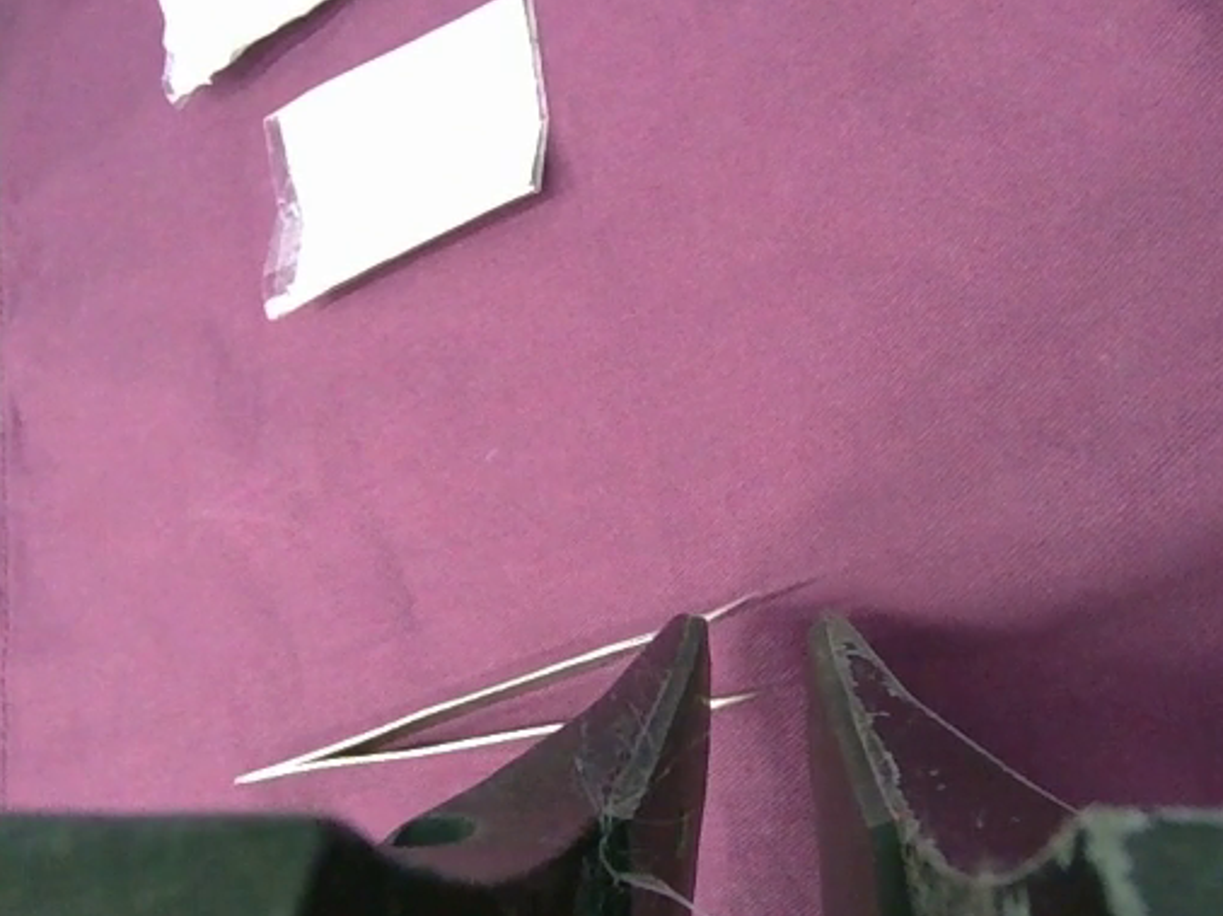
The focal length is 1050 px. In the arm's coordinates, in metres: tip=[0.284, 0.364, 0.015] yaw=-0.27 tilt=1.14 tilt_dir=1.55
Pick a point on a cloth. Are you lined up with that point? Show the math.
Cloth: at (1055, 303)
Spot straight below the gripper: (777, 641)
Gap right in the image ≈ 0.044 m
Gap up in the image ≈ 0.044 m
Image right, in the arm's axes = (cos(yaw), sin(yaw)) = (cos(-0.27), sin(-0.27)) = (0.964, -0.267)
Image up, in the arm's axes = (-sin(yaw), cos(yaw)) = (0.267, 0.964)
Move = gap right × image right + gap up × image up = 0.044 × (0.964, -0.267) + 0.044 × (0.267, 0.964) = (0.054, 0.031) m
New position = tip + move = (0.284, 0.364) + (0.054, 0.031) = (0.338, 0.395) m
Length of the move = √(0.054² + 0.031²) = 0.062 m
Lined up (within 0.02 m)? 0.062 ≥ 0.02, so no
